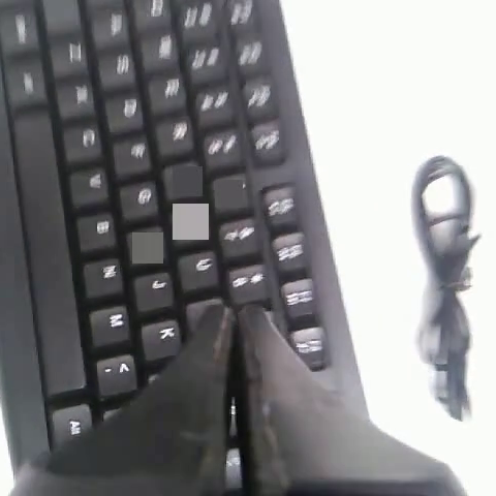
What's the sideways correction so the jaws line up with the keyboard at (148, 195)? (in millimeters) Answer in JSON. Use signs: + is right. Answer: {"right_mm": -34}
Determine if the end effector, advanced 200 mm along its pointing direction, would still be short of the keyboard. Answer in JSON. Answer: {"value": false}
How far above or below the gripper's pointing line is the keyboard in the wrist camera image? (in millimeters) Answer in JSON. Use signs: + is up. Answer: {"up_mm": 12}
